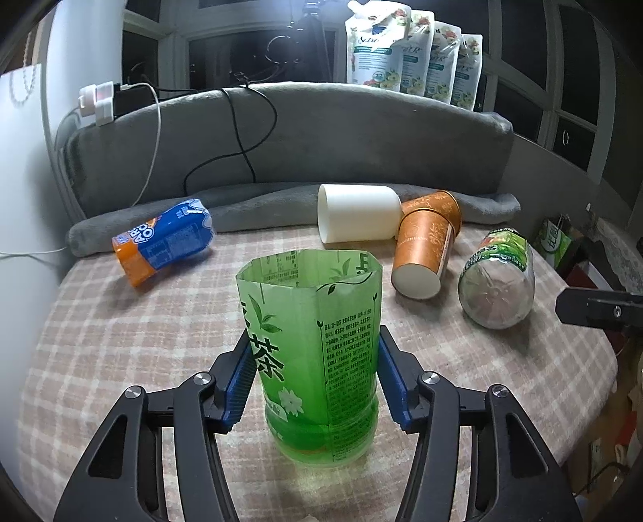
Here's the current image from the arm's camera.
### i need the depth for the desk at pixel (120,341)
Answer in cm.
18.3 centimetres

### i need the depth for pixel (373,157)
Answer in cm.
34.0 centimetres

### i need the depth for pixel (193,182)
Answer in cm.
31.9 centimetres

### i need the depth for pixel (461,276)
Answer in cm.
21.6 centimetres

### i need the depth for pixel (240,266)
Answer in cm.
28.0 centimetres

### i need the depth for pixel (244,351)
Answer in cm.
9.8 centimetres

